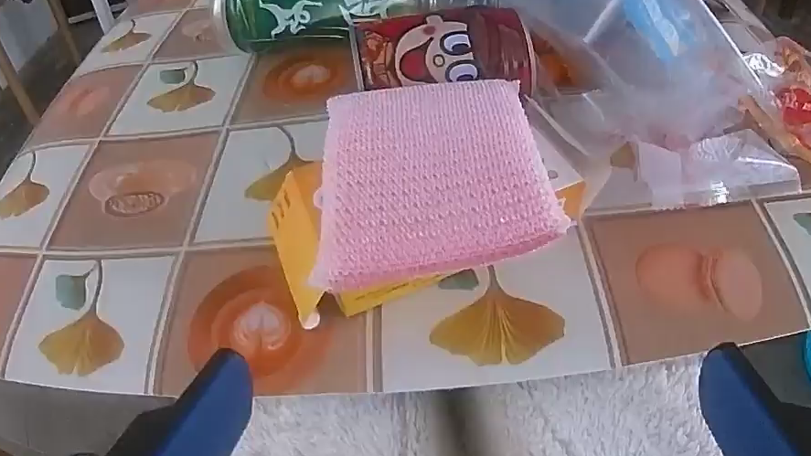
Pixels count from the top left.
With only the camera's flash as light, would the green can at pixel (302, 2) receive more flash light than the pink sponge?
no
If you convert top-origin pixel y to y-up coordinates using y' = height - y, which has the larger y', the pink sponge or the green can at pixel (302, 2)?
the green can
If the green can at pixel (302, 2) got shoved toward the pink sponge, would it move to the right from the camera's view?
yes
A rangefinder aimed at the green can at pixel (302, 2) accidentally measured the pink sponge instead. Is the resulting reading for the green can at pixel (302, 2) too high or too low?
too low
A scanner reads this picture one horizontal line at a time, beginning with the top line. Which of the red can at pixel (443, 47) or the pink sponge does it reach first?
the red can
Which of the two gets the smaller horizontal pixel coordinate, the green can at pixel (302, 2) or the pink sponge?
the green can
